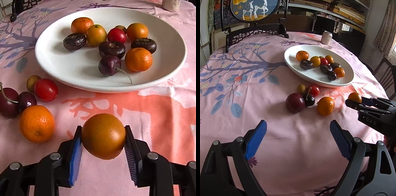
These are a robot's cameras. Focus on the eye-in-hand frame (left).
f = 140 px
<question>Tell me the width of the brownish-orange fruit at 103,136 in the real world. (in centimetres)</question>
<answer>3.5 cm</answer>
